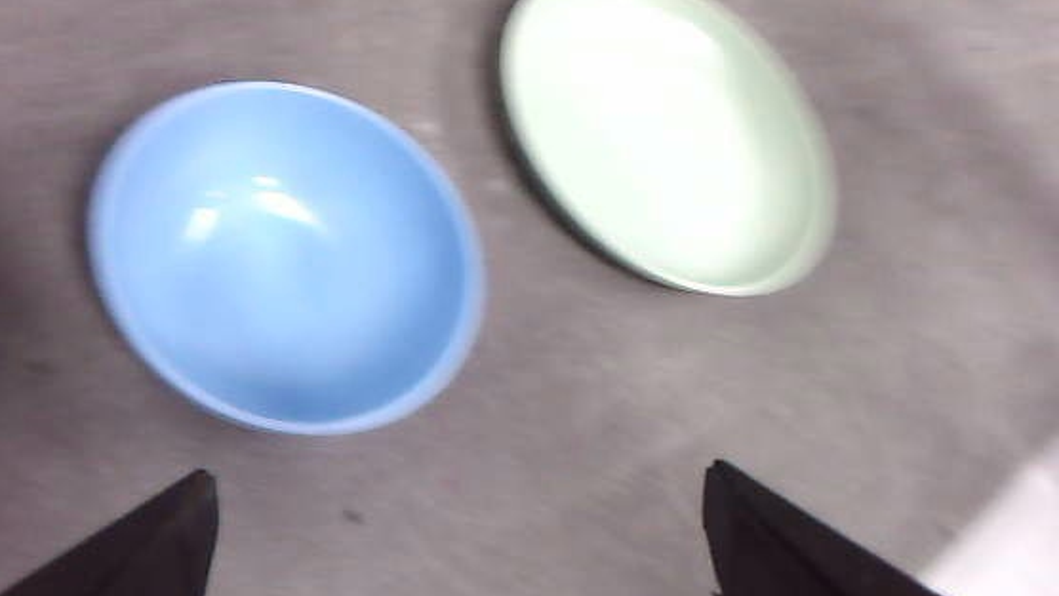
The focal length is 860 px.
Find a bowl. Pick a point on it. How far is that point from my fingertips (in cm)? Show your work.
Where the fingertips would meet: at (470, 490), depth: about 12.3 cm
Bowl: at (286, 258), depth: about 35.7 cm
Forward = object depth - fingertip depth = 35.7 - 12.3 = 23.4 cm
Right of the fingertips: about -7.4 cm
Down from the fingertips: about -4.0 cm
Total distance = sqrt(forward^2 + right^2 + down^2) = sqrt(23.4^2 + (-7.4)^2 + (-4.0)^2) = 24.9 cm
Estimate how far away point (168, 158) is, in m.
0.318
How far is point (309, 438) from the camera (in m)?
0.341
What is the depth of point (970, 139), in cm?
61.7
